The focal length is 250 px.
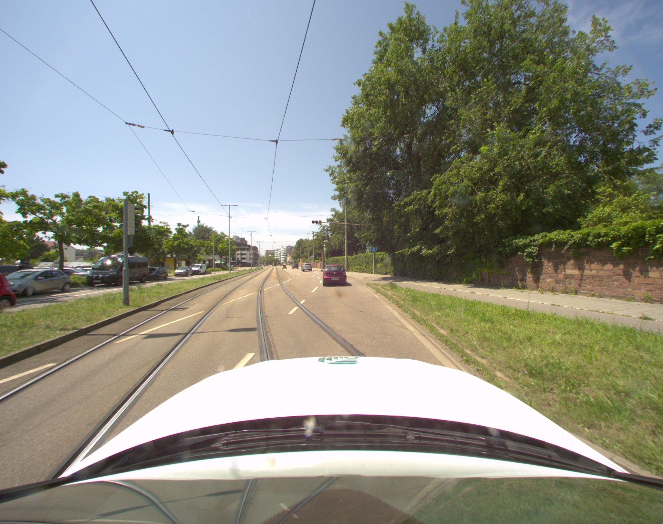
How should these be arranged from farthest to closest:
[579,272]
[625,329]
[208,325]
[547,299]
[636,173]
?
[636,173] → [579,272] → [547,299] → [208,325] → [625,329]

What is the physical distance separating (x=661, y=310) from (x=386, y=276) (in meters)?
17.1

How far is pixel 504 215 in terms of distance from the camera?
11.8 metres

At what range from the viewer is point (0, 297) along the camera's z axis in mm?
8126

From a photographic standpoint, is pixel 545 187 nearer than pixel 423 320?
No

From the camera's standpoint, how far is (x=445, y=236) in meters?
14.9

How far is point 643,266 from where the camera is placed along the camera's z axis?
7.73 meters

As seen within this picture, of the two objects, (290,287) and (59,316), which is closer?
(59,316)

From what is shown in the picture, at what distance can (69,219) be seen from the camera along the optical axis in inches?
761

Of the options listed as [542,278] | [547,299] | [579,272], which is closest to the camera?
[547,299]

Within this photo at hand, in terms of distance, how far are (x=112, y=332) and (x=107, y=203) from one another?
87.6 ft

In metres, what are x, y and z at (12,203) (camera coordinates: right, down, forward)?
(-21.07, -3.78, 17.00)

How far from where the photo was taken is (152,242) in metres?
29.5

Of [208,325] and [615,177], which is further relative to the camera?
[615,177]

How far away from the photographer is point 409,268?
812 inches

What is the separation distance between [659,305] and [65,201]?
3191cm

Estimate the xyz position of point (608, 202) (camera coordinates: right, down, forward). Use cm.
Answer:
(4254, -904, 3821)

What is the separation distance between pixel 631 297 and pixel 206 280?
25.3 meters

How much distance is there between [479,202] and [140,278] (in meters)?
28.9

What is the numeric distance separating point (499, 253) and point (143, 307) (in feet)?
51.0

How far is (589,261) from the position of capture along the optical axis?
912 centimetres

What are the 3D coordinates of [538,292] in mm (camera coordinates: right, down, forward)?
(8688, 1267, 10485)

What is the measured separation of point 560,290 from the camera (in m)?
9.97
